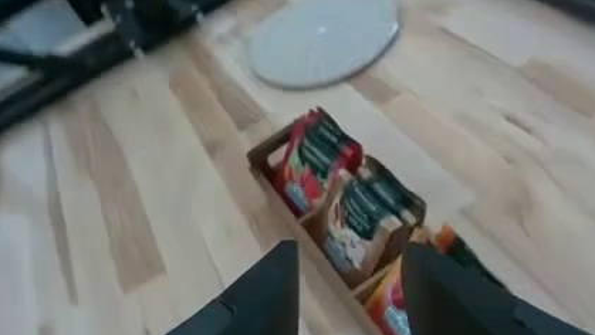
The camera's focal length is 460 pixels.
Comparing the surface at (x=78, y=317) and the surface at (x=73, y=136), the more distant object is the surface at (x=73, y=136).
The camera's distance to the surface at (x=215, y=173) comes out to 49 cm.
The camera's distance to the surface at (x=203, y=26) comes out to 71 cm.
